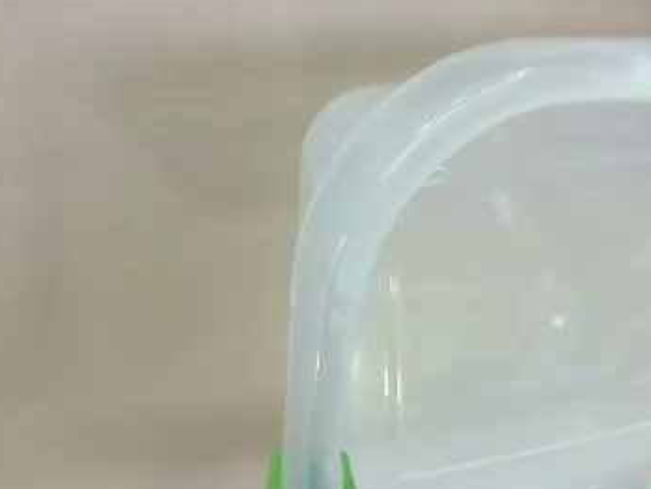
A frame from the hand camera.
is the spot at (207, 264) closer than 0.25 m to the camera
No

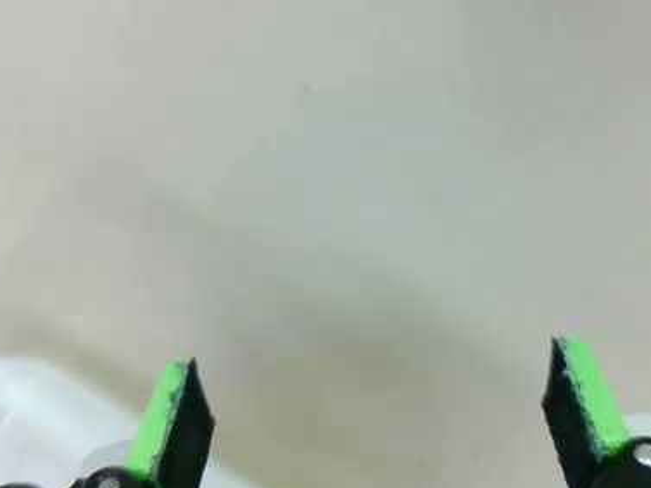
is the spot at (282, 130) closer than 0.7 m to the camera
Yes

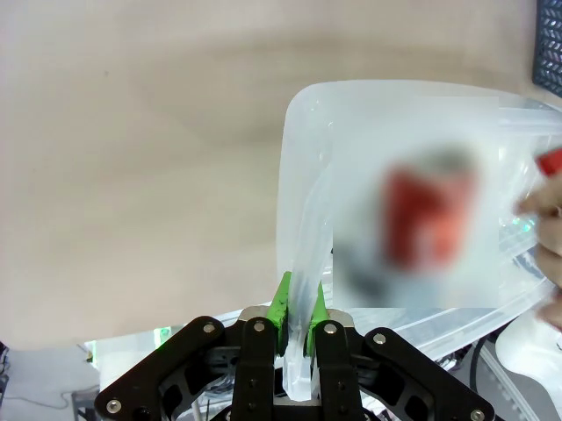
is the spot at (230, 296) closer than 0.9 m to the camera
Yes

